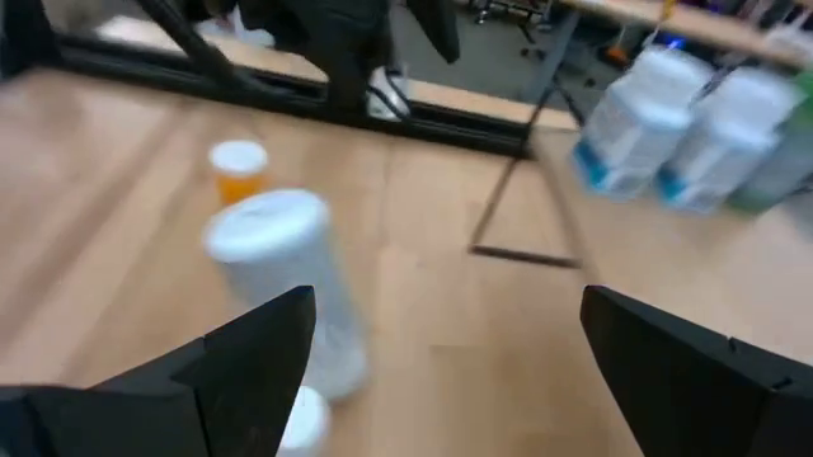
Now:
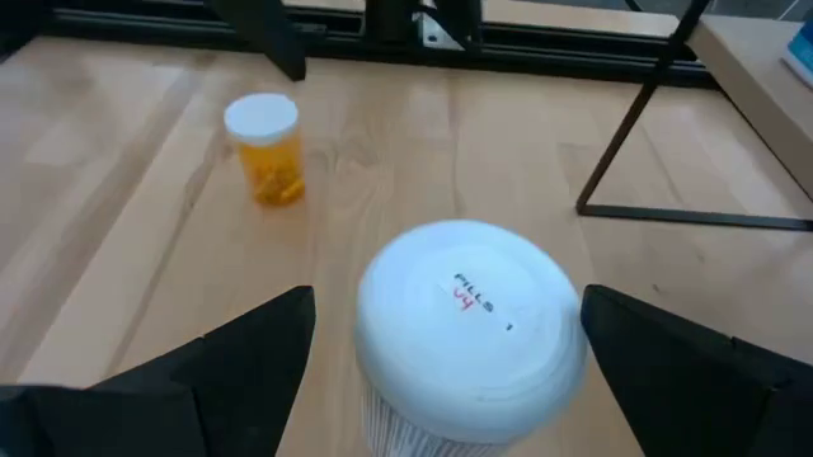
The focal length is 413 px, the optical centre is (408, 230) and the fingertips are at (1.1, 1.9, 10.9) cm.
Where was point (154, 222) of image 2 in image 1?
[136, 229]
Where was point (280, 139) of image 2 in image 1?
[250, 174]
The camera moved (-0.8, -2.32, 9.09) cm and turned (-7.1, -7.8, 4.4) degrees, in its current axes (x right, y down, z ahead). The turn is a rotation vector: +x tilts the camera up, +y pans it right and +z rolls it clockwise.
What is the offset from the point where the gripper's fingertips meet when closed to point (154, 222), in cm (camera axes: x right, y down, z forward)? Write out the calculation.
In image 1: (136, 229)
Lens distortion: small
Without the rotation = (136, 229) rotated by (7.1, 7.8, -4.4) degrees = (208, 197)
Parallax in x = 208 - 154 = 54 px
Pixels from centre = 208 - 408 = -200 px
Depth = (focal length * move right - pixels from centre * move ahead) / parallax = (413 * (-0.8) - (-200) * 9.09) / 54 = (-330.4 - (-1818)) / 54 = 1487.6 / 54 = 27.5 cm
Right of the camera ~ -17.1 cm
Down from the camera ~ -0.6 cm
From the fingertips = (right, down, depth) - fingertips = (-17.1, -0.6, 27.5) - (1.1, 1.9, 10.9) = (-18.2, -2.5, 16.6) cm
Between the fingers? no
